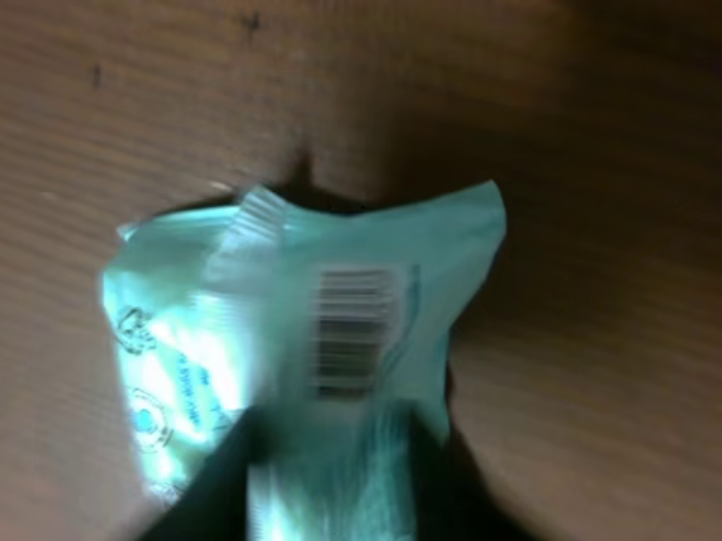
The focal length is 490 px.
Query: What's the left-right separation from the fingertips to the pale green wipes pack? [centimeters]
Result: 0.6 cm left.
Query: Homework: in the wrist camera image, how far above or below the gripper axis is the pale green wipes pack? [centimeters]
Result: 2.8 cm up.
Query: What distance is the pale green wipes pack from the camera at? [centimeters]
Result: 8.9 cm.
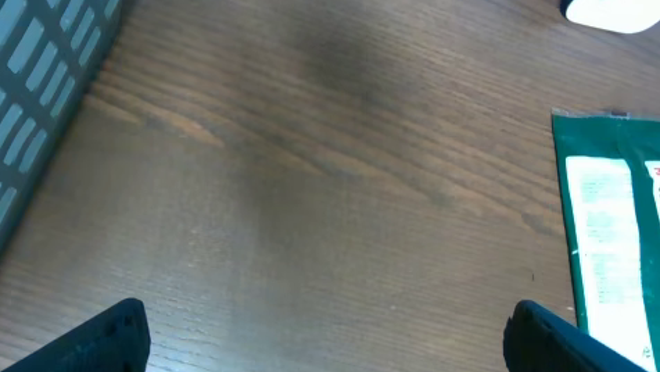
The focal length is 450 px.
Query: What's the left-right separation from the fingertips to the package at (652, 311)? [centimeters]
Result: 25.1 cm right.
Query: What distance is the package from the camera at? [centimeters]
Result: 34.1 cm.
